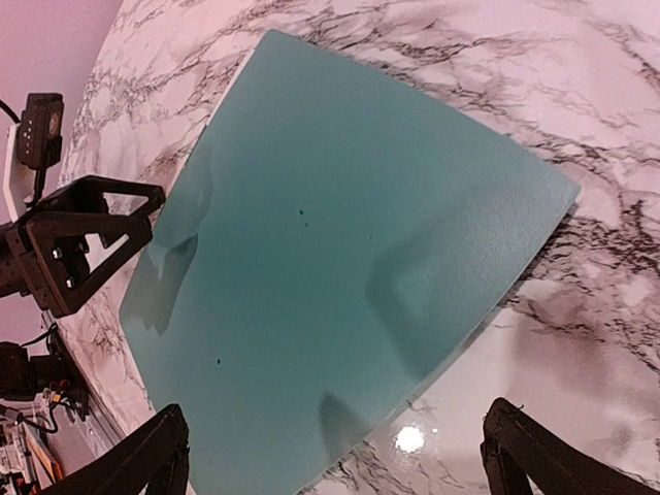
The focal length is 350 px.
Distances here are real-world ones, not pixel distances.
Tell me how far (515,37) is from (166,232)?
279 millimetres

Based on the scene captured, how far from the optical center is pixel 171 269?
0.839ft

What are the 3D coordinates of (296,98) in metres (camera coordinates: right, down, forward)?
(-0.022, -0.090, 0.202)

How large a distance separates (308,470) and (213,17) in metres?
0.383

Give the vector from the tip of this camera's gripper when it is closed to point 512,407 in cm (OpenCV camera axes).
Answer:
(4.9, -0.8, -1.1)

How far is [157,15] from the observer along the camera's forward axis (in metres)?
0.361

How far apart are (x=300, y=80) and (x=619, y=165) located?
183mm

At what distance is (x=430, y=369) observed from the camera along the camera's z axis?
0.478 feet

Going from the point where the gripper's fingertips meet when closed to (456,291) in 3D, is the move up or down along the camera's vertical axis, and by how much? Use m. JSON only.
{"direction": "up", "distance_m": 0.033}

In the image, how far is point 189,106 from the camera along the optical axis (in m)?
0.277

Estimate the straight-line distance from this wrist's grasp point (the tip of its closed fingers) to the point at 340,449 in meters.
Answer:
0.090

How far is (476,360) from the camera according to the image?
144 mm

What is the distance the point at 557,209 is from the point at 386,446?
0.140m

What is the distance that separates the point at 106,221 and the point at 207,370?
120 millimetres

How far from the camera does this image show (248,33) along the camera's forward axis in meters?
0.248

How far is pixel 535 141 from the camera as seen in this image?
0.451 feet

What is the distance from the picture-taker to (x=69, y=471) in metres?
0.487

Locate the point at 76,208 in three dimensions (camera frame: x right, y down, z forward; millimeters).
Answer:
(-206, -30, 232)

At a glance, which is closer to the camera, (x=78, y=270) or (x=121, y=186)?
(x=78, y=270)

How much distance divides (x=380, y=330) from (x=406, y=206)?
5.8 cm

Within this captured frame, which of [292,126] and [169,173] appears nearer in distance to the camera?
[292,126]

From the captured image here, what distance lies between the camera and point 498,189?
0.136 meters

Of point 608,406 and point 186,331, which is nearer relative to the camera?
point 608,406

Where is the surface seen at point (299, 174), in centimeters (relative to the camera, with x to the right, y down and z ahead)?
(-1.8, -3.9, 19.3)

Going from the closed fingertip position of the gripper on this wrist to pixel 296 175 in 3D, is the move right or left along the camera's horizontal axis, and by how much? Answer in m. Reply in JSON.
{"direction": "left", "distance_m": 0.021}

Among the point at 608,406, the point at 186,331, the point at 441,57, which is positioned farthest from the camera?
the point at 186,331

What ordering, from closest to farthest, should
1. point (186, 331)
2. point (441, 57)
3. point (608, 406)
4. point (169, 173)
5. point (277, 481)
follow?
1. point (608, 406)
2. point (441, 57)
3. point (277, 481)
4. point (186, 331)
5. point (169, 173)
